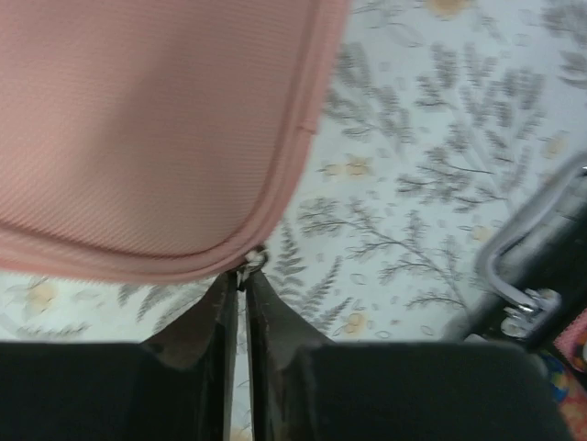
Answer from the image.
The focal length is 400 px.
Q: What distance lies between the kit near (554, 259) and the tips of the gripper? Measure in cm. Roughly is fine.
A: ~22 cm
